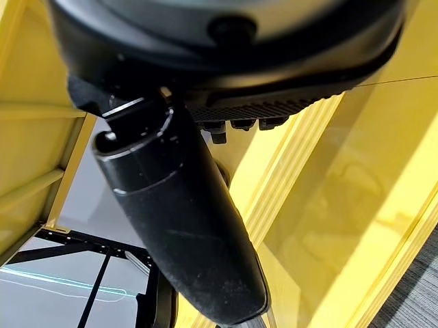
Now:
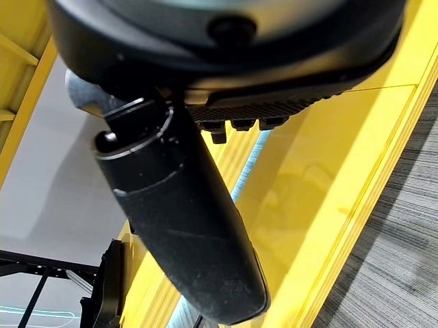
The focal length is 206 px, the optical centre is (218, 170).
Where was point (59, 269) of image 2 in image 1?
[119, 250]
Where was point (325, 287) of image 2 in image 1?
[385, 291]
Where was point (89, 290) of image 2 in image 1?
[145, 272]
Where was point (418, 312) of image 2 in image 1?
out of view
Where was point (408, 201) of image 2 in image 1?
out of view
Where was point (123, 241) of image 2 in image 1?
hidden
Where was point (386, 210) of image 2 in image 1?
out of view
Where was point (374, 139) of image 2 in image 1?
out of view
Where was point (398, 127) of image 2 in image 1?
out of view
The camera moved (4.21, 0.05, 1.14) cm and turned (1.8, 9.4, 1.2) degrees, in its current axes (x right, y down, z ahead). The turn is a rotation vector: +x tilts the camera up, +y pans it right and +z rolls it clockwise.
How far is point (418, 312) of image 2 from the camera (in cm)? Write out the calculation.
In image 1: out of view, so can't triangulate
Depth by eye ≈ 46.3 cm
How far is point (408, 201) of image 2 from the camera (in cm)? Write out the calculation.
In image 1: out of view, so can't triangulate
Depth by eye ≈ 54.2 cm
